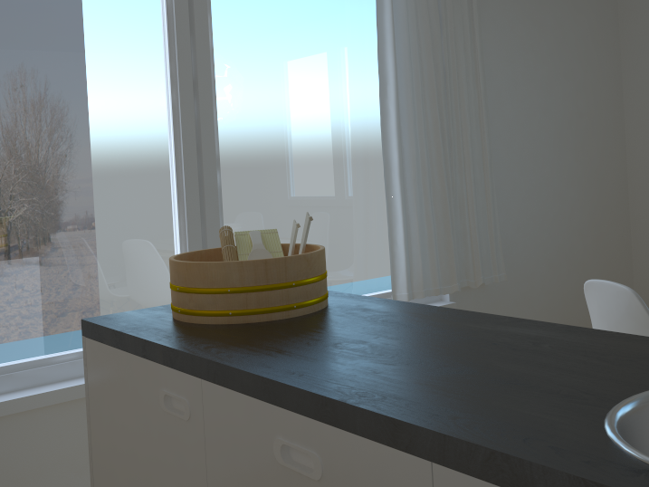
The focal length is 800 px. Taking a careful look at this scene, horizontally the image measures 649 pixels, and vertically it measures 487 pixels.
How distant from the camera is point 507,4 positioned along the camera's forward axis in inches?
173

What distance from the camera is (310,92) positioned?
3.72 meters

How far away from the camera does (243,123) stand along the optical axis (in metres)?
3.51

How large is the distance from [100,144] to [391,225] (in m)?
1.44

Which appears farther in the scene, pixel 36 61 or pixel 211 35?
pixel 211 35

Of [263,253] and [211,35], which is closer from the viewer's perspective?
[263,253]

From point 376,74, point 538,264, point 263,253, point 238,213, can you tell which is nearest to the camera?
point 263,253

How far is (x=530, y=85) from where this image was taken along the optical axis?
4535 millimetres

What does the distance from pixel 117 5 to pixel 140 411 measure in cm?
196

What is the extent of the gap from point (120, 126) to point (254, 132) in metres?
0.62

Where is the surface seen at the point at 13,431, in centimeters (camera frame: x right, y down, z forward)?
(-109, 65, 292)

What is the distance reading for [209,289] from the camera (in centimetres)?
180

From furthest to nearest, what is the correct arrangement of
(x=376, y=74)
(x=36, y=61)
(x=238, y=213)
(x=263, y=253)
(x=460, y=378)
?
(x=376, y=74), (x=238, y=213), (x=36, y=61), (x=263, y=253), (x=460, y=378)

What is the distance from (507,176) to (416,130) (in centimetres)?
81

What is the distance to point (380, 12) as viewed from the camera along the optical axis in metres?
3.81

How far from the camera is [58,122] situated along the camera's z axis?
9.96ft

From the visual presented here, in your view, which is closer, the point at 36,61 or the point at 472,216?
the point at 36,61

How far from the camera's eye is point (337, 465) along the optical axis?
3.89 feet

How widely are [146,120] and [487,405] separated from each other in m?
2.45

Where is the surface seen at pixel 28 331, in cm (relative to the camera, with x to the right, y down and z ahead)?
(-108, 32, 302)

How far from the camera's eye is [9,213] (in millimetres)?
2949

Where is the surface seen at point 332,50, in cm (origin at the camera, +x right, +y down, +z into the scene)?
(4, -93, 379)

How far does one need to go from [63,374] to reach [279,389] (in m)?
2.01
